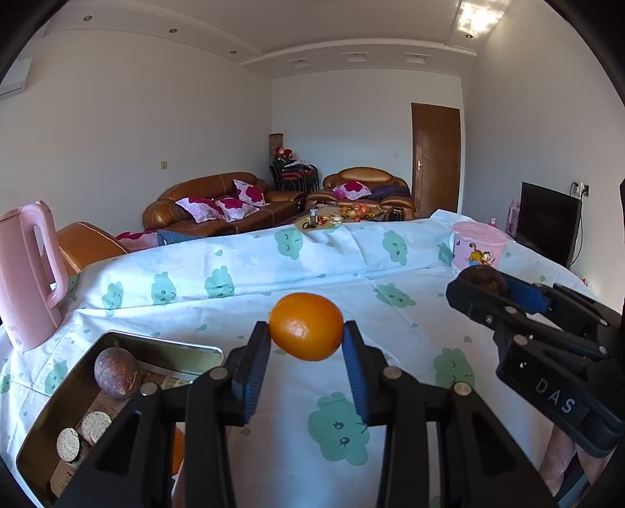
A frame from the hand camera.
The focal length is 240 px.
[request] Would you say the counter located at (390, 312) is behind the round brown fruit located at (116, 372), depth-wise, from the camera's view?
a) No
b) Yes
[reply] b
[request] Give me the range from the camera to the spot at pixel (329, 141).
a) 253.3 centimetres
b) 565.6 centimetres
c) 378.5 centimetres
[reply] c
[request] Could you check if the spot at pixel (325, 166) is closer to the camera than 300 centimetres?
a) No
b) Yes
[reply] a
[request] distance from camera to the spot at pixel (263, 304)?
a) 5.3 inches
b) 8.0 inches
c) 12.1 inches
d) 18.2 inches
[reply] c
